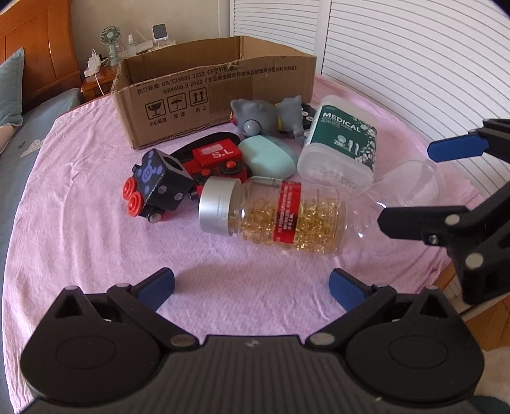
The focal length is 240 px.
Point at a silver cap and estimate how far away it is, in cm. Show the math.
Location: (218, 190)
Opposite edges: (212, 233), (223, 177)
Apparent size = √((223 - 212)² + (233 - 177)²) = 57 px
Actual size ≈ 3.7 cm
Depth = focal length · actual size / apparent size = 240 · 3.7 / 57 = 15.6 cm
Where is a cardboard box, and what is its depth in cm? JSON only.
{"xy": [176, 91], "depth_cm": 21.3}
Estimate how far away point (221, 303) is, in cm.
14.0
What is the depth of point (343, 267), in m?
0.155
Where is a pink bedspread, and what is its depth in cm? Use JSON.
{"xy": [75, 233], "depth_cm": 17.0}
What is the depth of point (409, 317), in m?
0.060
